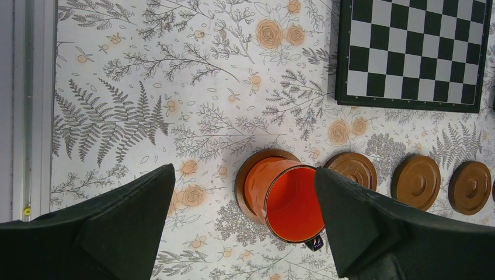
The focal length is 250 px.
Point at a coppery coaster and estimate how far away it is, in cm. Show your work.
Pixel: (470, 185)
Edges: (469, 161), (469, 214)
Size in the image = 214 − 161 = 53 px
Physical size ≈ 11.0 cm
Depth = focal length × physical size ÷ size in the image = 250 × 11.0 ÷ 53 = 51.9 cm
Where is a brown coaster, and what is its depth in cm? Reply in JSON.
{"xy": [349, 163], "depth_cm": 39.4}
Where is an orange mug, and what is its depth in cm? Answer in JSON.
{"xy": [277, 195], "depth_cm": 35.6}
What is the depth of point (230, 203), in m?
0.348
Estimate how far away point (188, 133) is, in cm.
32.1
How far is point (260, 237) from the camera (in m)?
0.368
